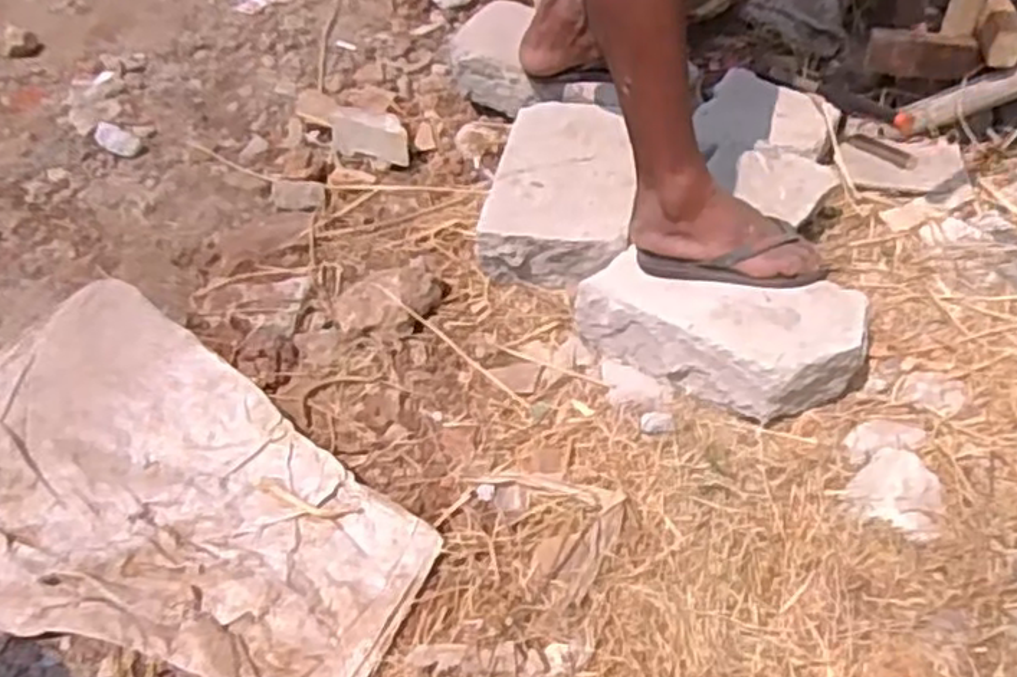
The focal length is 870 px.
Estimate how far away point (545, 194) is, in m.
1.19
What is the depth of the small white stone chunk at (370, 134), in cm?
140.5
